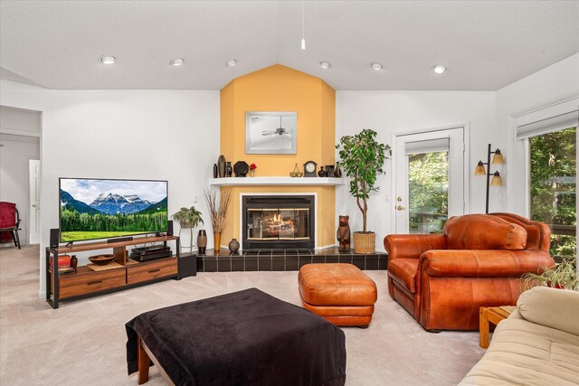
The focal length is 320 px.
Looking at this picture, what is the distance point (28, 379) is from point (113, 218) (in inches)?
80.6

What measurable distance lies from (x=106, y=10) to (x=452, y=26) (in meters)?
3.22

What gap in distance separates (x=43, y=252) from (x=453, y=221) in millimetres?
4548

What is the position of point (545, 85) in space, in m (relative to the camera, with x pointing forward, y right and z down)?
(3.47, 2.79, -1.18)

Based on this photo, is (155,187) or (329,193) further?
(329,193)

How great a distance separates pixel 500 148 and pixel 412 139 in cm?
113

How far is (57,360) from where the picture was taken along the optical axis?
2.11 metres

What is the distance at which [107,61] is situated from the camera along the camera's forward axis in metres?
3.52

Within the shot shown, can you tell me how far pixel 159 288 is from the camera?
3672 millimetres

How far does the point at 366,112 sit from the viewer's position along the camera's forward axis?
4992 millimetres

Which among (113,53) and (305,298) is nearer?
(305,298)

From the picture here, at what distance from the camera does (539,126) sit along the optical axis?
3.63 m

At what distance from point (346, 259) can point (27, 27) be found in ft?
13.9

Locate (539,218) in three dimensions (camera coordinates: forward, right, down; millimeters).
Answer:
(3736, 2940, 298)

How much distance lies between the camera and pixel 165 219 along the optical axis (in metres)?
4.13

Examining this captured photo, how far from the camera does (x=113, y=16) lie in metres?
2.88

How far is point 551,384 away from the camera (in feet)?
3.67

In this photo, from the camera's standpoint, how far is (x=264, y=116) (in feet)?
15.5

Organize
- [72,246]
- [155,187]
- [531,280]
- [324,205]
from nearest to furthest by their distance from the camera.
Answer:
[531,280] → [72,246] → [155,187] → [324,205]

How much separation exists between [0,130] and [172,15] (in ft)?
11.8

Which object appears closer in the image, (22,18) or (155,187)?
(22,18)

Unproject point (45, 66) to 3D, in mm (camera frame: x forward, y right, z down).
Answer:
(3338, -2560, -1330)

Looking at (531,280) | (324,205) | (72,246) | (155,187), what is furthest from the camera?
(324,205)
